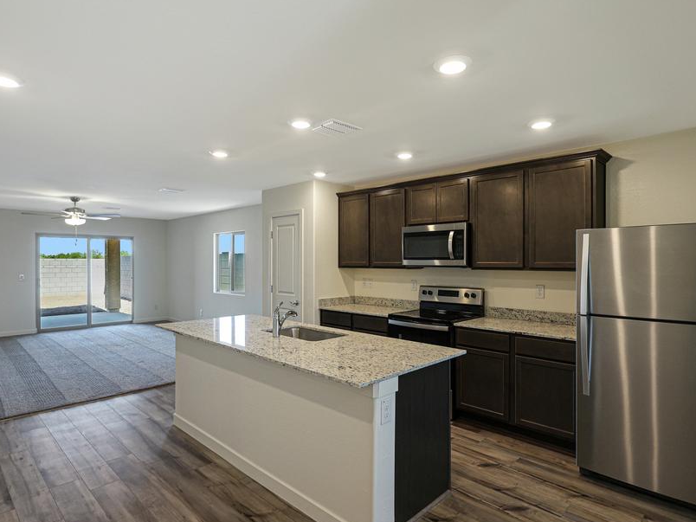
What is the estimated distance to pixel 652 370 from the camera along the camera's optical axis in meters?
2.55

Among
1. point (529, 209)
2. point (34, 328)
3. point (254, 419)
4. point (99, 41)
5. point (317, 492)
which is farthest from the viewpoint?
point (34, 328)

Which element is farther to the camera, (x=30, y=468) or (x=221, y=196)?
(x=221, y=196)

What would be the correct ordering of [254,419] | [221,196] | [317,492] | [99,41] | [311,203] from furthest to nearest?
1. [221,196]
2. [311,203]
3. [254,419]
4. [317,492]
5. [99,41]

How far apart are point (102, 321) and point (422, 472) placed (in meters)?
8.96

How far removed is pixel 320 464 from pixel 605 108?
2.83 m

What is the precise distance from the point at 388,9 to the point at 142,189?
510 centimetres

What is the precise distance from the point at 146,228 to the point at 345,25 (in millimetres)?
9276

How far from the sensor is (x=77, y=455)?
125 inches

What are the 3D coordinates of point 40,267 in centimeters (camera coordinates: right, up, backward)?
(-608, -12, -844)

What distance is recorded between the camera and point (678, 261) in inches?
96.9

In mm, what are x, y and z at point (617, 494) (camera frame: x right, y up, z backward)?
(1702, -1475, -2652)

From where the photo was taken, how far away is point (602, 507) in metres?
2.51

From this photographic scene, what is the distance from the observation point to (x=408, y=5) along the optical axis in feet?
5.42

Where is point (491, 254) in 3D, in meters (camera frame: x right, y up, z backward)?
(1.34, 0.06, -3.95)

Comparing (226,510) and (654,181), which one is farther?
(654,181)

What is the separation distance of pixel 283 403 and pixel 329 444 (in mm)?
438

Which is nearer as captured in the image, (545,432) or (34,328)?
(545,432)

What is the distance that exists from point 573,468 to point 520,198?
84.5 inches

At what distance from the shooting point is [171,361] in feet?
19.8

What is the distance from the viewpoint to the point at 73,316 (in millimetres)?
8923

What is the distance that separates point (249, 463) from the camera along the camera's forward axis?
9.42 feet

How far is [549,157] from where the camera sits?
3797 mm
